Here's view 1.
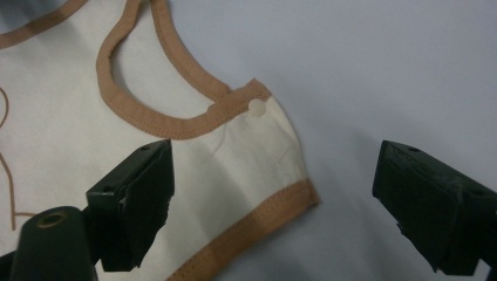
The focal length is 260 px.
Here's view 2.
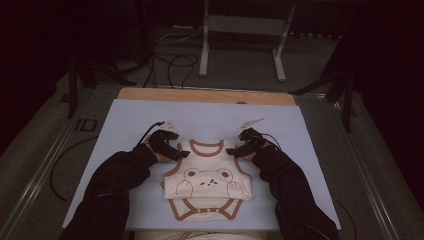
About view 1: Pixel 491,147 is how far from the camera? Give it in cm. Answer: 11.5
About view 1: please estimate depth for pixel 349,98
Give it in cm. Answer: 13.0
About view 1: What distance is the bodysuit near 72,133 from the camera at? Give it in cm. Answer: 13.3
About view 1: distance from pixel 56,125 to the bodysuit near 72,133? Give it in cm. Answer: 1.2
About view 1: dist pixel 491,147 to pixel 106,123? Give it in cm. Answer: 18.7
